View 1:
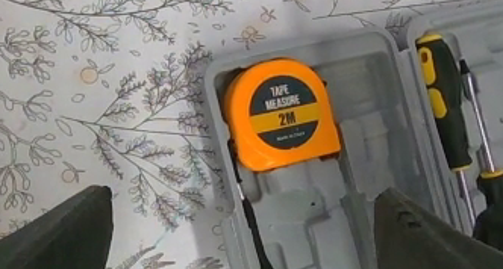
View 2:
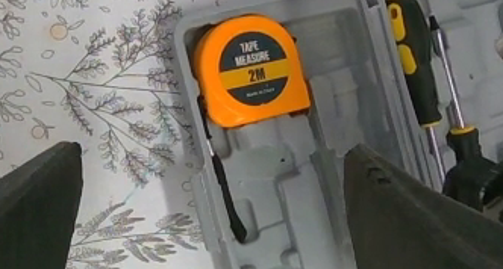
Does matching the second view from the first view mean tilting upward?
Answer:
no
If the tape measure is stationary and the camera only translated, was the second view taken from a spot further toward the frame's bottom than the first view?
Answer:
yes
